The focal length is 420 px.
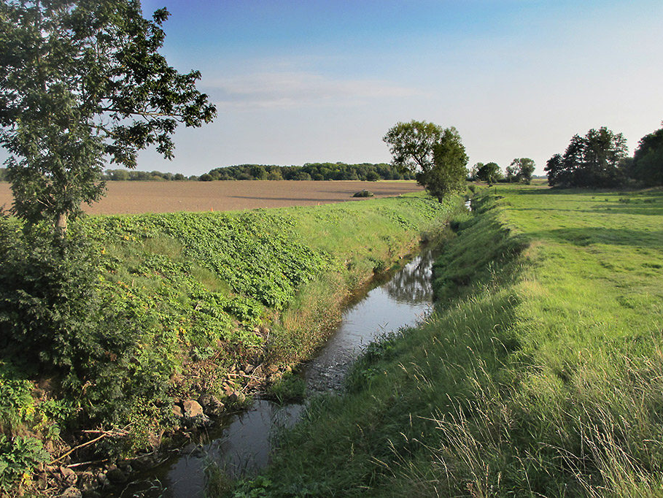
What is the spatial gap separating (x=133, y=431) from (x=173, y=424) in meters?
0.79

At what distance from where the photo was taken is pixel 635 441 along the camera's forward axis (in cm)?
405

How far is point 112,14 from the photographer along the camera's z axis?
26.4ft

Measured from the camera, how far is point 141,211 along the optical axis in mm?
24487

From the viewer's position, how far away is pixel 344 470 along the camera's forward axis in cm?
561

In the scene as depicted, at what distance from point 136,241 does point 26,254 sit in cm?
570

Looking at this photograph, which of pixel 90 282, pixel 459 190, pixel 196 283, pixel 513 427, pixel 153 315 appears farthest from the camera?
pixel 459 190

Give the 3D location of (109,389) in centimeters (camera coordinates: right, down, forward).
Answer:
(-407, 258, 758)

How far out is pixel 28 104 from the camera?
25.3 feet

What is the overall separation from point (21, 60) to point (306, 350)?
913cm

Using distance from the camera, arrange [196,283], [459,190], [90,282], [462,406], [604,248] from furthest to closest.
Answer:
1. [459,190]
2. [604,248]
3. [196,283]
4. [90,282]
5. [462,406]

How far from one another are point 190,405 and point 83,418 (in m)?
1.93

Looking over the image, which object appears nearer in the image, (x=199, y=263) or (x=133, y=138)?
(x=133, y=138)

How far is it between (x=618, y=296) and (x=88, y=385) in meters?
11.3

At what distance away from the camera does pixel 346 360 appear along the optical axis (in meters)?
11.4

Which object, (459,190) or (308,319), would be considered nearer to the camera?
(308,319)

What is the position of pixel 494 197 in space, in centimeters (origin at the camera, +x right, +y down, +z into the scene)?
(2279, -720, 5880)

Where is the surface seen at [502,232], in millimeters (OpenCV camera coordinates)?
(8818, -841, 21591)

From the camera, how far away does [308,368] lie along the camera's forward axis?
11046 mm

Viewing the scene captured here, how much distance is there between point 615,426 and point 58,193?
937cm

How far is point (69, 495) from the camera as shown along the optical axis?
20.9 feet

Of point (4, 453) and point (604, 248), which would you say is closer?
point (4, 453)

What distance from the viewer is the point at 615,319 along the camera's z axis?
25.5 feet
